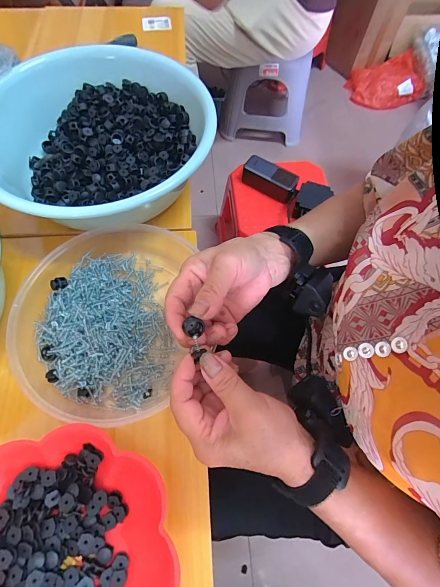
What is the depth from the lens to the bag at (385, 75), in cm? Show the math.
Edge pixels: (350, 100), (422, 73)
Physical span across the view ~ 33.7 cm
Apparent span = sqrt((422 - 350)**2 + (100 - 73)**2) = 77 px
Focal length ~ 310 px
Distance from the camera = focal length * physical span / apparent span = 310 * 33.7 / 77 = 135.7 cm
